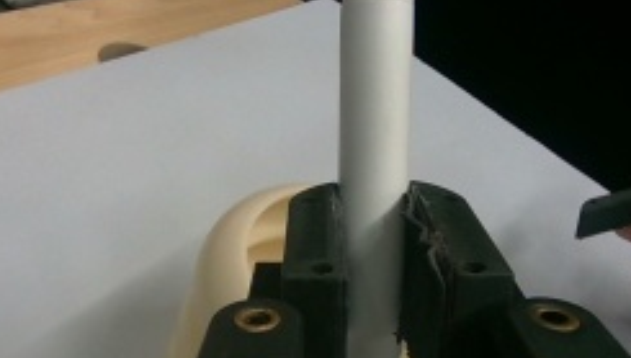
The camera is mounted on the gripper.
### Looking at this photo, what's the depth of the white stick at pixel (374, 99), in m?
approximately 0.088m

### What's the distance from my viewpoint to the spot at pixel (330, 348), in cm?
approximately 7.1cm

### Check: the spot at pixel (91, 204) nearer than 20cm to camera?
no

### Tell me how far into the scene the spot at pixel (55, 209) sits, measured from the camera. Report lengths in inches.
approximately 11.3in

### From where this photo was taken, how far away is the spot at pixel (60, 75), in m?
approximately 0.363m

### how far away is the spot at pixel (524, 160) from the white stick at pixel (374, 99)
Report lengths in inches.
approximately 18.0in

